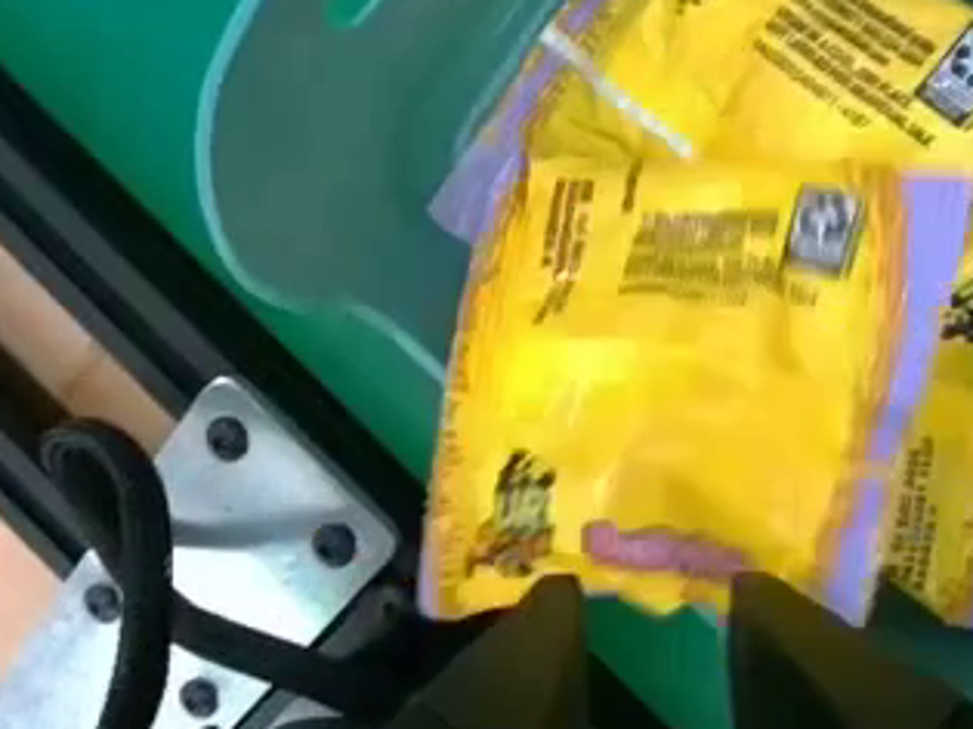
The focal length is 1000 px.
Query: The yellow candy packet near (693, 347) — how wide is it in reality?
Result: about 0.071 meters
